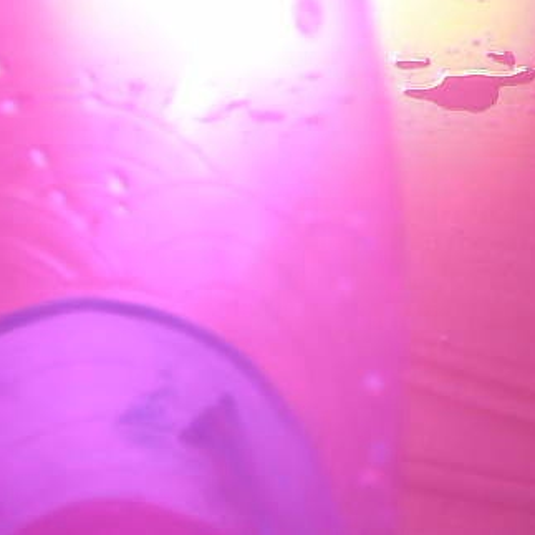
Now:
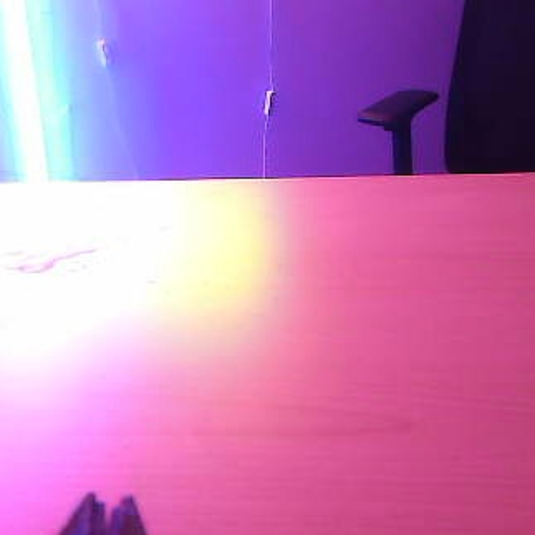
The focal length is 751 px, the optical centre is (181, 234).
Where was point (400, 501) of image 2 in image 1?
out of view
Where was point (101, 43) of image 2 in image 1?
out of view
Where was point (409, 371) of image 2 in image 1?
out of view
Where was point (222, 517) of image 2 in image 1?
out of view
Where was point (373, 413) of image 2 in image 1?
out of view
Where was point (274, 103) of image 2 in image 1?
out of view
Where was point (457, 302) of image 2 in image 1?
out of view
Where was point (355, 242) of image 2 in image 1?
out of view
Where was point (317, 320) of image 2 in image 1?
out of view
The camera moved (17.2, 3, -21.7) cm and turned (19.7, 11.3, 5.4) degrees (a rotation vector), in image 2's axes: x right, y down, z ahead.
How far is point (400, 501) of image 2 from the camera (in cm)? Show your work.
In image 1: out of view, so can't triangulate
Depth by eye ~ 33.2 cm
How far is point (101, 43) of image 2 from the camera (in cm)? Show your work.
In image 1: out of view, so can't triangulate
Depth by eye ~ 183.2 cm
